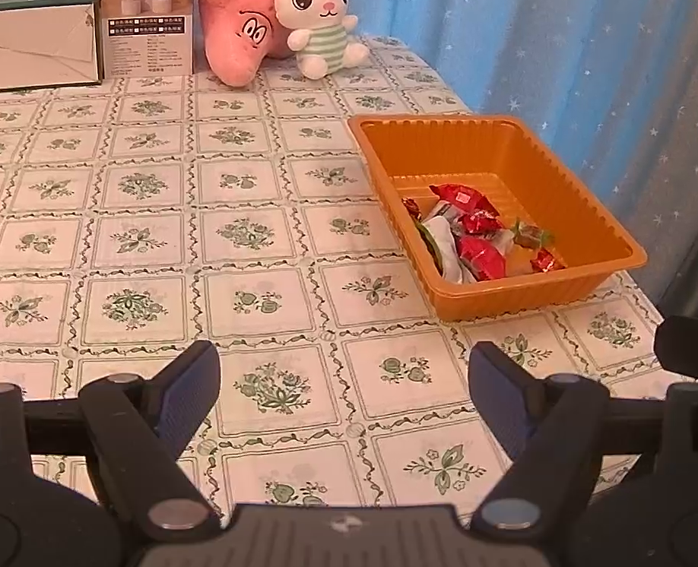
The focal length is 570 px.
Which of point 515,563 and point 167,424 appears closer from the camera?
point 515,563

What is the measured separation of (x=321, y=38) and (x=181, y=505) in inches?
30.97

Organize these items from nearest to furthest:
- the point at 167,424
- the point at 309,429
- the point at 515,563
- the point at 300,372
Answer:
1. the point at 515,563
2. the point at 167,424
3. the point at 309,429
4. the point at 300,372

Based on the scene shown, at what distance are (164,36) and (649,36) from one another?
97.6cm

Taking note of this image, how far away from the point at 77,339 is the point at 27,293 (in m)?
0.074

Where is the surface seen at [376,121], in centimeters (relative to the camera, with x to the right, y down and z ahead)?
(3.0, -17.1, 58.5)

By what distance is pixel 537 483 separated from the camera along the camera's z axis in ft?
0.226

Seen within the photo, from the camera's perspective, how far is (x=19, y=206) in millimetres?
507

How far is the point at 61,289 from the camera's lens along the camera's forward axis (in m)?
0.441

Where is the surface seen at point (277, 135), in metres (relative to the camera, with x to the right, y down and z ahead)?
(-0.085, -0.175, 0.657)

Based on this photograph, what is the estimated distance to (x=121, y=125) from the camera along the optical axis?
2.097ft

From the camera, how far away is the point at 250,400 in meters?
0.393

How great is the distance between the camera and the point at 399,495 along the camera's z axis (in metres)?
0.353

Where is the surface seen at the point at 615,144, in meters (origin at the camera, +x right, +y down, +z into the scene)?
(0.636, -0.315, 1.216)

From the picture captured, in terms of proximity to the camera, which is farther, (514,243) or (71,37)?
(71,37)

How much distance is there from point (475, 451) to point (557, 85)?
90.8cm

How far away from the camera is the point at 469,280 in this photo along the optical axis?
18.61 inches

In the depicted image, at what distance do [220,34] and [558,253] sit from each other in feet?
1.768

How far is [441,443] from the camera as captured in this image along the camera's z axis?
0.385 meters

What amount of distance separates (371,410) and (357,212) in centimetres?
23.4

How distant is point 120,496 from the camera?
0.219 feet

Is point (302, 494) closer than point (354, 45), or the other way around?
point (302, 494)

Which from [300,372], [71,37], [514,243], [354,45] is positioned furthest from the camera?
[354,45]
